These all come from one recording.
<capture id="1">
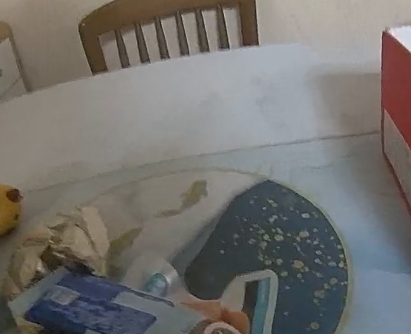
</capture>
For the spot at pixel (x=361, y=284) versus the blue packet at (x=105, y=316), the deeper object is the spot at pixel (x=361, y=284).
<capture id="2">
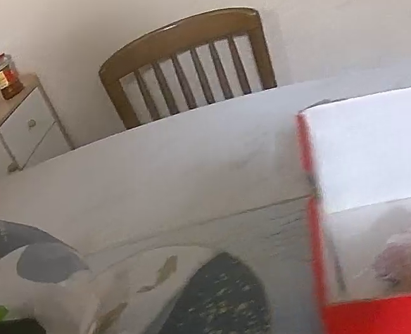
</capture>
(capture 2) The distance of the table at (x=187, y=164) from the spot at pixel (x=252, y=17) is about twenty-nine inches.
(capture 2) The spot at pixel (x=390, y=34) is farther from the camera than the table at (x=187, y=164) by twenty-six inches.
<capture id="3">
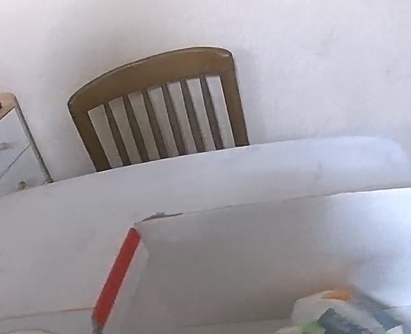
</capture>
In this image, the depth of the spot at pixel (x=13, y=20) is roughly fifty-one inches.
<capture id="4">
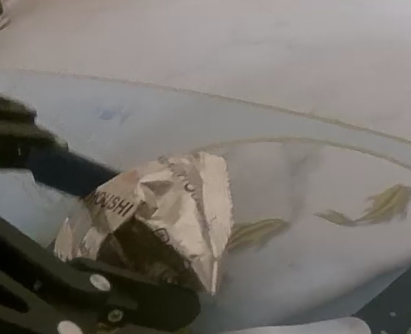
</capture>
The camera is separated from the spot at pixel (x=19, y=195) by eleven inches.
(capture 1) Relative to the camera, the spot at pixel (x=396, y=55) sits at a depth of twelve inches.
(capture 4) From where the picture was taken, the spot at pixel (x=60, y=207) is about ten inches away.
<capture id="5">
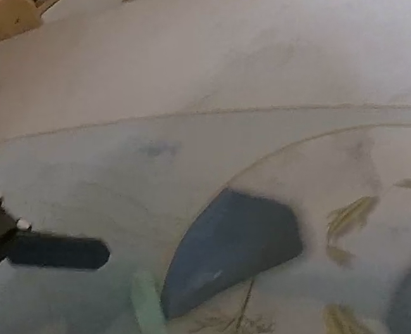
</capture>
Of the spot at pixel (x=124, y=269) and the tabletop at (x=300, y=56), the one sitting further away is the tabletop at (x=300, y=56).
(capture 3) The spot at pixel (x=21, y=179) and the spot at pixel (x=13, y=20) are nineteen inches apart.
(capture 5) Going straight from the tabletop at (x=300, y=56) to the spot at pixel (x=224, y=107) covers three inches.
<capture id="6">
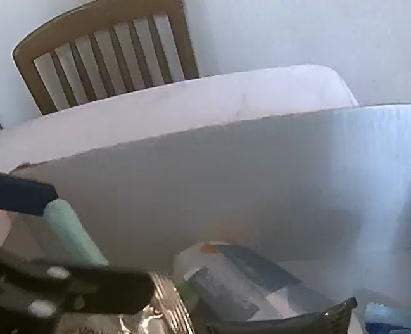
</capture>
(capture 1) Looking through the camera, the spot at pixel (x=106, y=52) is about forty-eight inches away.
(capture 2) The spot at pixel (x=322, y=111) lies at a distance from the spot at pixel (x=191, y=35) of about thirty-seven inches.
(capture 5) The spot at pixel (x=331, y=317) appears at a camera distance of eight inches.
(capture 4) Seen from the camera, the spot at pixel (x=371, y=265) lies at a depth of eight inches.
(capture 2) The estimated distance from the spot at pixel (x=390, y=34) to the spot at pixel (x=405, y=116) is forty-one inches.
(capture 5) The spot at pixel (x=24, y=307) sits eleven inches from the camera.
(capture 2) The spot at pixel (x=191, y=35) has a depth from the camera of forty-nine inches.
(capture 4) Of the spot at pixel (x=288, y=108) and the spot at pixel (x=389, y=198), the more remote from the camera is the spot at pixel (x=288, y=108).
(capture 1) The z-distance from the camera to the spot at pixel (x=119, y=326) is eight inches.
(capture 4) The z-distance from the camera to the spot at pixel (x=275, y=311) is seven inches.
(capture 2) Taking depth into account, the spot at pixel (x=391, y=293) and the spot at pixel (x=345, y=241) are three inches apart.
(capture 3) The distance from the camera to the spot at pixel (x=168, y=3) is forty-eight inches.
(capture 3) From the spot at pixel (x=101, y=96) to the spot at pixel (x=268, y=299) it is thirty-nine inches.
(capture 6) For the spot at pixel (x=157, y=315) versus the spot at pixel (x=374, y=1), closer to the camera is the spot at pixel (x=157, y=315).
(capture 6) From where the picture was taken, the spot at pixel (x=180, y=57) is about forty-seven inches away.
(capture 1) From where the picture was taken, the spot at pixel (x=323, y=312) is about ten inches away.
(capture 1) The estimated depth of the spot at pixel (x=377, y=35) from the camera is fifty inches.
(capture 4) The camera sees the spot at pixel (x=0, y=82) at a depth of seventeen inches.
